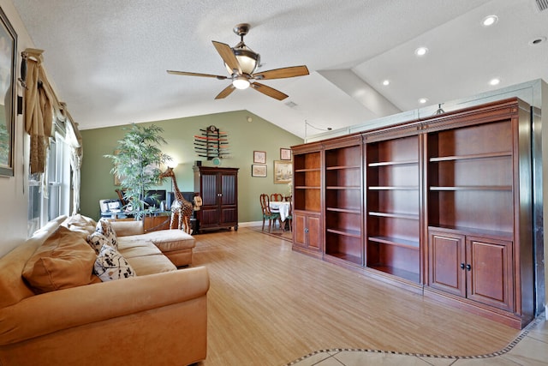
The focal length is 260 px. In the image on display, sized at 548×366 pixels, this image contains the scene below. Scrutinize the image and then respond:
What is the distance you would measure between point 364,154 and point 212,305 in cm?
273

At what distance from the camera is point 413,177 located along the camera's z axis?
136 inches

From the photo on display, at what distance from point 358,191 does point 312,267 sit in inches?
54.5

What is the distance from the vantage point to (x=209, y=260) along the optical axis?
14.6 ft

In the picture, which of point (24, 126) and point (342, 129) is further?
point (342, 129)

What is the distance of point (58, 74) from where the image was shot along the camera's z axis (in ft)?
9.50

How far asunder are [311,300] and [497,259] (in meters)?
1.82

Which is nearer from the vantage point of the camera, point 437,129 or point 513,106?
point 513,106

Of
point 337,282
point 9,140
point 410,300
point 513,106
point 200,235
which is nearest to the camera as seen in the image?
point 9,140

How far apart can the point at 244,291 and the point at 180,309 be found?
1491 mm

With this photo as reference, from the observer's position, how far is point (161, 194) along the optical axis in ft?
21.8

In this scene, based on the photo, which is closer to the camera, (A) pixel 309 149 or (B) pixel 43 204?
(B) pixel 43 204

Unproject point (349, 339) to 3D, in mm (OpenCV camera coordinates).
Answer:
(623, 1281, 2174)

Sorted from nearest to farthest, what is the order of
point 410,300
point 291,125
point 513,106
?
1. point 513,106
2. point 410,300
3. point 291,125

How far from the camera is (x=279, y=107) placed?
727 cm

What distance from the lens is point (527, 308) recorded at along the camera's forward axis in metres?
2.39

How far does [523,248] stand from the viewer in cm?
237

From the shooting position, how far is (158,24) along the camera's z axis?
7.76 ft

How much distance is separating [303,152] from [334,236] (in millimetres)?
1607

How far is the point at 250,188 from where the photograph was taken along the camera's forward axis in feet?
27.7

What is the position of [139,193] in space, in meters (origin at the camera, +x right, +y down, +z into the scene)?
(-2.50, 0.19, 4.93)

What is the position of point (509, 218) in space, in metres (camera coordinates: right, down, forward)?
(2.33, 0.35, 2.62)

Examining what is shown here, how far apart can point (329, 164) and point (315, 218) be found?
96 centimetres
